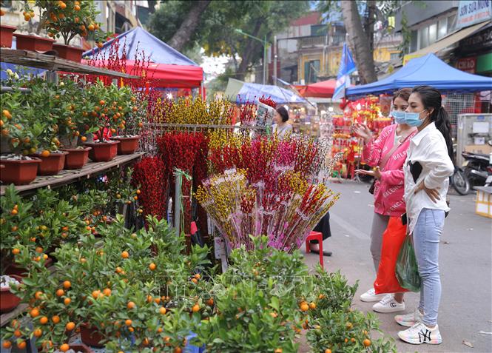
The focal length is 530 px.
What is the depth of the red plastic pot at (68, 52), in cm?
361.7
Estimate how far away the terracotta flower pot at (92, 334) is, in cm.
306.8
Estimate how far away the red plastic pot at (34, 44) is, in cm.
312.7
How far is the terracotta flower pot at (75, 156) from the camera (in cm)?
345.1
